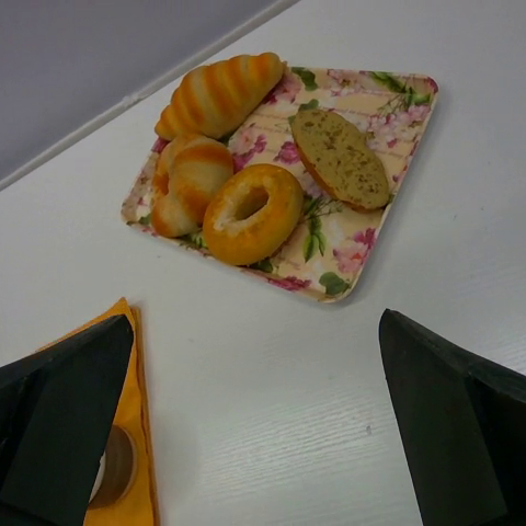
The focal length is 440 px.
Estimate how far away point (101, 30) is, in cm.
51.5
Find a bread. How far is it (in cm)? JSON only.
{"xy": [340, 158], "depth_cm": 35.2}
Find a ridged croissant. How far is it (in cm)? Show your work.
Pixel: (217, 93)
Edge pixels: (191, 71), (245, 119)
Size in the image = sqrt((245 - 191)**2 + (119 - 71)**2) = 72 px
Physical size ~ 7.2 cm
Distance = focal length * physical size / size in the image = 440 * 7.2 / 72 = 44.0 cm
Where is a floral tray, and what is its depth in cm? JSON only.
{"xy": [356, 264], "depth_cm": 34.5}
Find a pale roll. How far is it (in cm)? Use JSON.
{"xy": [185, 181], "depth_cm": 40.2}
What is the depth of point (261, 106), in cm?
45.4
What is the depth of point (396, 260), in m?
0.333
